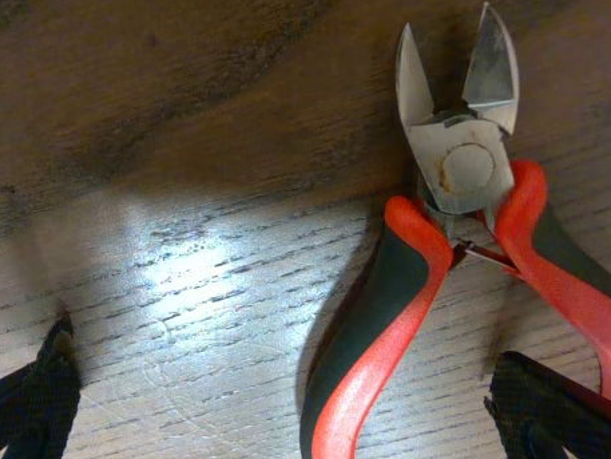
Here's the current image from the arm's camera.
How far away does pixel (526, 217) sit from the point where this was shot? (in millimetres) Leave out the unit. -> 69
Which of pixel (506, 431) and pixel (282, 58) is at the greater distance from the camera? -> pixel (506, 431)
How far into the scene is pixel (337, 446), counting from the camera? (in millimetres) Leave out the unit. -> 92
